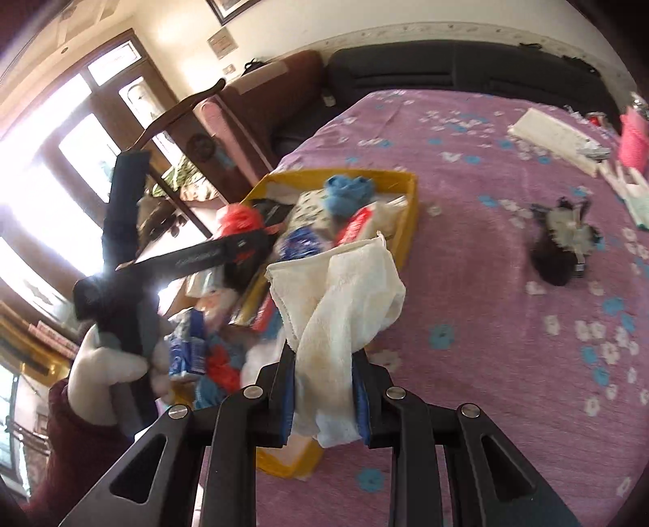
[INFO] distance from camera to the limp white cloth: 11 cm
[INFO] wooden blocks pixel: No wooden blocks visible
